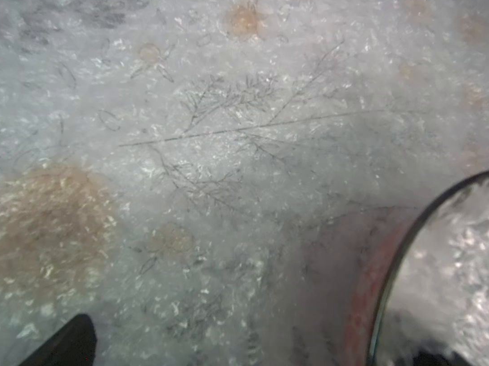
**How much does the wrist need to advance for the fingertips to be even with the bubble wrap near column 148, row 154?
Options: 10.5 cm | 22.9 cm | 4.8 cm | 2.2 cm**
4.8 cm

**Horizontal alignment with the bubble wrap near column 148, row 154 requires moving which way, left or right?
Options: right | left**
left

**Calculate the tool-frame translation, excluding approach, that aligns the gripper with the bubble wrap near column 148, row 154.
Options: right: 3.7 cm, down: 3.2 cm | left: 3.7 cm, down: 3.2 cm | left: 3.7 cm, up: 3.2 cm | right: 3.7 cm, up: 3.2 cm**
left: 3.7 cm, up: 3.2 cm

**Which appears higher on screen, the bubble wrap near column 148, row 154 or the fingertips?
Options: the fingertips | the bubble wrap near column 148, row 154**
the bubble wrap near column 148, row 154

